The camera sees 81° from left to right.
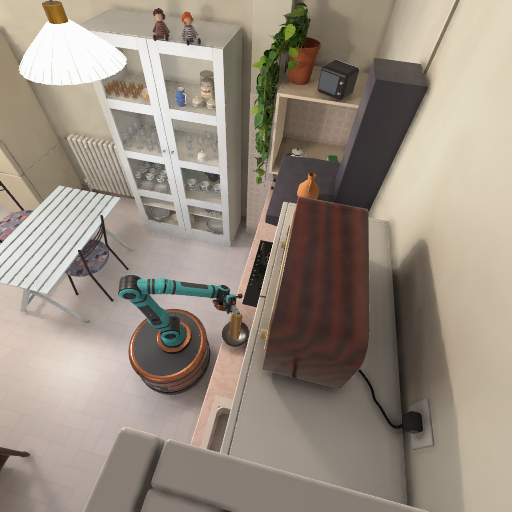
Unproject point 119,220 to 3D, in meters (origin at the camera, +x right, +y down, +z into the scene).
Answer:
(-1.677, -0.436, 3.652)

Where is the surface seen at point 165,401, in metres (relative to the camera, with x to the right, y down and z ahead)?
(-0.746, 1.199, 2.449)

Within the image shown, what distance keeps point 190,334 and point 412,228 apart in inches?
73.38

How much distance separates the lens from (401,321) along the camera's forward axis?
0.801 meters

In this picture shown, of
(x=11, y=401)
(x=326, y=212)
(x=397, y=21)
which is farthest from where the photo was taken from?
(x=11, y=401)

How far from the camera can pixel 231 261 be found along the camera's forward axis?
3351 millimetres

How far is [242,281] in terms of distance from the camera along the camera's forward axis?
2.126m

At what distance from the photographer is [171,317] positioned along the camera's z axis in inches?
84.44

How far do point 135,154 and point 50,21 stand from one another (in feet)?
5.959

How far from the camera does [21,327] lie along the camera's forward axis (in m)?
2.773

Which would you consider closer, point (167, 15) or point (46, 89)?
point (167, 15)

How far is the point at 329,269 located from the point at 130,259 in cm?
306.7

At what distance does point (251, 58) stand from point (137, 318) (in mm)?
2482

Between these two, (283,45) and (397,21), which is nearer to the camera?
(397,21)

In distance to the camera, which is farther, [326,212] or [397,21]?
[397,21]

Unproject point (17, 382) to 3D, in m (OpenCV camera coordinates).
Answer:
(-1.994, 1.058, 2.485)

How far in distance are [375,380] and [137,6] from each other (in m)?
2.882

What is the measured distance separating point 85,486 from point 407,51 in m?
3.246

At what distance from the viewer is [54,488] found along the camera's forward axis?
208.1 centimetres

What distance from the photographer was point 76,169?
371.5 centimetres

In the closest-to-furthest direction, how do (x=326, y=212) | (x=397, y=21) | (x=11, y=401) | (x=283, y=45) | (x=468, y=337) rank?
(x=468, y=337), (x=326, y=212), (x=397, y=21), (x=283, y=45), (x=11, y=401)

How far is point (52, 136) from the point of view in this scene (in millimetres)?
3313

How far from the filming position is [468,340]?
20.33 inches
